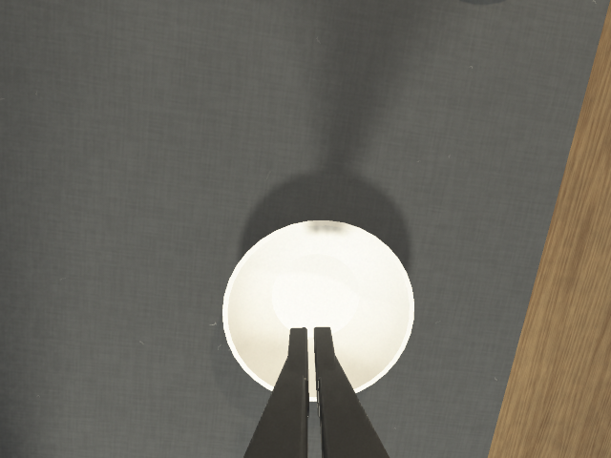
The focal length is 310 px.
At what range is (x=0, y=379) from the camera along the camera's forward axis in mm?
219

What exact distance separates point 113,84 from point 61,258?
0.120 m

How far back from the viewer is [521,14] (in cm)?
19.5

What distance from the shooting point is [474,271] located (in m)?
0.222

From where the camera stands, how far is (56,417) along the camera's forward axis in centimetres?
22.6

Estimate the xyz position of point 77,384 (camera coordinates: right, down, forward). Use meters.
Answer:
(-0.165, 0.112, 0.223)

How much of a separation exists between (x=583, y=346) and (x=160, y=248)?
1.267 m

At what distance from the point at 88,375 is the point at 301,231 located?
0.190 m

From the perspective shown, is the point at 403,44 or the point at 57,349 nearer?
the point at 403,44

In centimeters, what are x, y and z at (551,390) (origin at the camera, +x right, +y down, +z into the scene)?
(78.0, 51.3, 97.4)

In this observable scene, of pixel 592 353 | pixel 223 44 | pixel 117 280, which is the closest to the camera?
pixel 223 44

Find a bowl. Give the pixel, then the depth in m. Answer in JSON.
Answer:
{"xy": [319, 294], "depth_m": 0.215}

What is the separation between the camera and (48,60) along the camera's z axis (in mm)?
187

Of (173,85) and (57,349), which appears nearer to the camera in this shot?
(173,85)

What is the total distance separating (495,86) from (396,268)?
0.450 ft

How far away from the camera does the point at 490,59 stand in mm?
198

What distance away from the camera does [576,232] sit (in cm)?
89.1

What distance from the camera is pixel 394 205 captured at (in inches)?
8.31
